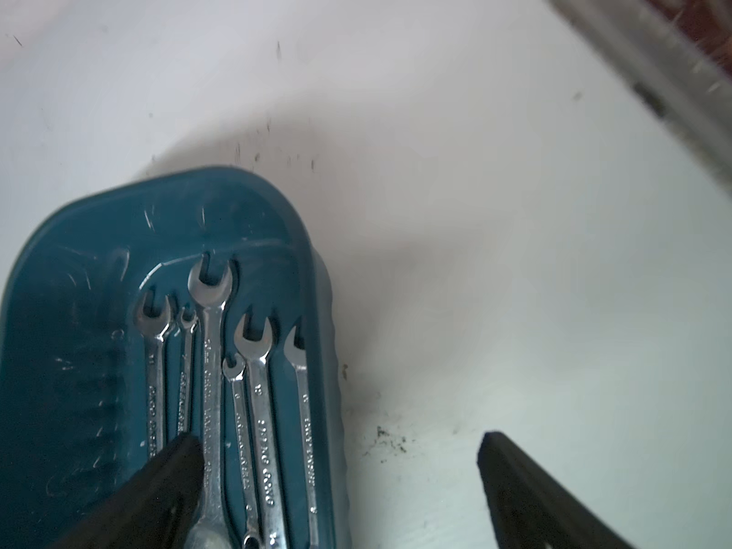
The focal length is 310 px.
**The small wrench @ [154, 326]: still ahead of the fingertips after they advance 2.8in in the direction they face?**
yes

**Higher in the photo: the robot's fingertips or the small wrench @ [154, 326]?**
In the photo, the small wrench @ [154, 326] appears higher than the robot's fingertips.

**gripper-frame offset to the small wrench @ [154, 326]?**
It's 4.7in left, 1.2in down and 4.0in forward in the gripper's frame.

